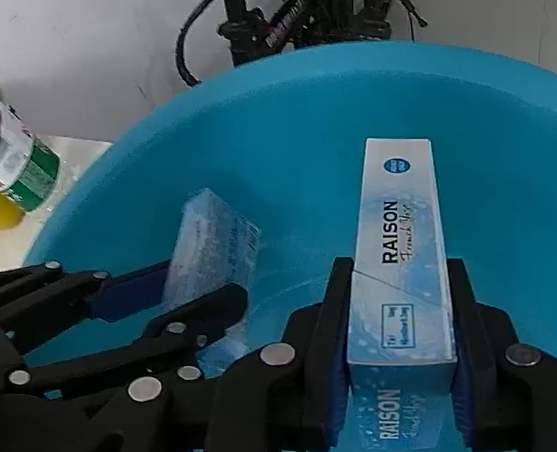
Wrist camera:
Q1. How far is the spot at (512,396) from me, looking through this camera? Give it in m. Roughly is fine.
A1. ~0.07 m

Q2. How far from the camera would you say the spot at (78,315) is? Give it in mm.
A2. ~177 mm

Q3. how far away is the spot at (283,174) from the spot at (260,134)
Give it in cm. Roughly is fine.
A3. ~3 cm

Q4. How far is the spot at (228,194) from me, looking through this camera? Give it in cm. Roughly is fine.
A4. ~25 cm

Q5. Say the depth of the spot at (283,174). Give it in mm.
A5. ~240 mm

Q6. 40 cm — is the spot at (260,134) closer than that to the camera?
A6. yes

